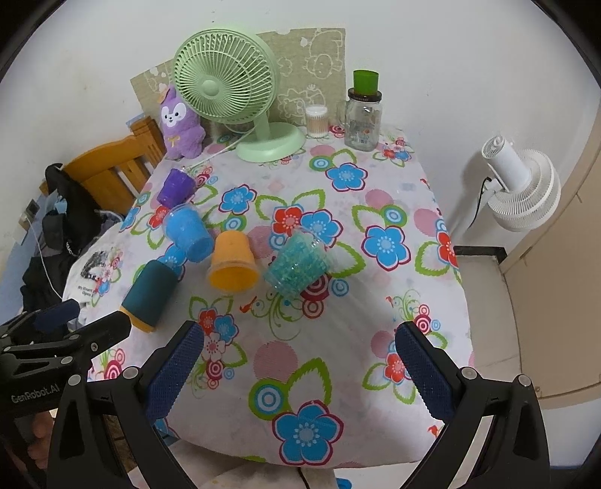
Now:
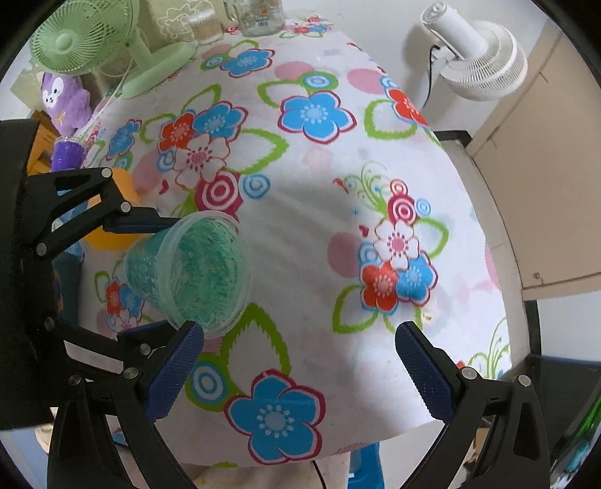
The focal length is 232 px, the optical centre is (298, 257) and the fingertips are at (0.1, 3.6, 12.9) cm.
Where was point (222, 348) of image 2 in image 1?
[289, 379]
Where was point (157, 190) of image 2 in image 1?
[267, 261]
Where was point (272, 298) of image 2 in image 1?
[332, 357]
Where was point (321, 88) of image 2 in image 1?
[394, 224]
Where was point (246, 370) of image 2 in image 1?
[300, 397]
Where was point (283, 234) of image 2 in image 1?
[348, 322]
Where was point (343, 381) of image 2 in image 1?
[359, 417]
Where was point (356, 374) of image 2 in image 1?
[368, 414]
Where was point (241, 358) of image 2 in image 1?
[300, 388]
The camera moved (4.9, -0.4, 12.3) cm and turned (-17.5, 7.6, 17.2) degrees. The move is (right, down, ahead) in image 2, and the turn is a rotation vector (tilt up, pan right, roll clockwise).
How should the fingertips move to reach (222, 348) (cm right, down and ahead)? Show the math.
Match in image 1: (289, 379)
Lens distortion: too large to triangulate
Depth: about 17.5 cm
Right of the camera: about -6.3 cm
Down from the camera: about 7.5 cm
From the fingertips = (right, down, depth) - fingertips = (-6.3, 7.5, 17.5) - (0.1, 3.6, 12.9) = (-6.4, 3.9, 4.6) cm
If I closed now, would that point be between the fingertips? no
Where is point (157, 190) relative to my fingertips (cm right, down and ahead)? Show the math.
Match in image 1: (267, 261)
Lens distortion: too large to triangulate
Depth: about 21.2 cm
Right of the camera: about -15.5 cm
Down from the camera: about -7.3 cm
From the fingertips = (right, down, depth) - fingertips = (-15.5, -7.3, 21.2) - (0.1, 3.6, 12.9) = (-15.6, -10.9, 8.3) cm
If I closed now, would that point be between the fingertips? no
